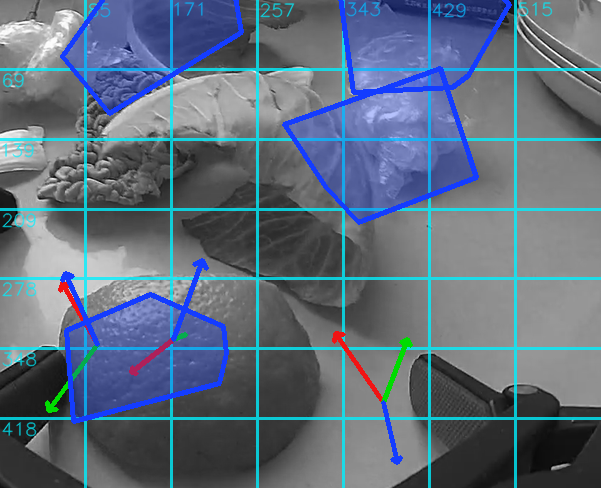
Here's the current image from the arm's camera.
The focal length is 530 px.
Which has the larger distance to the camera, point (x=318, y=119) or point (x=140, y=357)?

Point (x=318, y=119)

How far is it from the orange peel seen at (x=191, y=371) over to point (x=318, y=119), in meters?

Approx. 0.088 m

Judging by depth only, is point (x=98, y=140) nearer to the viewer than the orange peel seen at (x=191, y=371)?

No

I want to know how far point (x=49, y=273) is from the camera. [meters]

Approx. 0.175 m

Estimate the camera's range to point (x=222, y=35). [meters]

Approx. 0.293 m

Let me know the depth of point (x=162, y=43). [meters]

Approx. 0.275 m

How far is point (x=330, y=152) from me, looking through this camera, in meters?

Approx. 0.157 m

